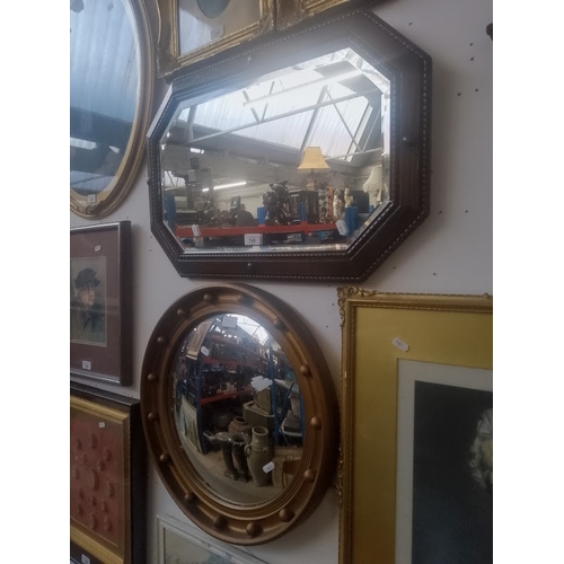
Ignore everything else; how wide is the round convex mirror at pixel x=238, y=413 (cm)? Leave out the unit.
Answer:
45
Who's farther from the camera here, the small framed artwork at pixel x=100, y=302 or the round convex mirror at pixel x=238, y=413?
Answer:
small framed artwork
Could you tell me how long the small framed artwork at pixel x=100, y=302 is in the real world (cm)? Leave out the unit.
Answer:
32
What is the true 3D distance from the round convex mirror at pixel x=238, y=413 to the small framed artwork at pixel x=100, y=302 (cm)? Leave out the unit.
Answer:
43
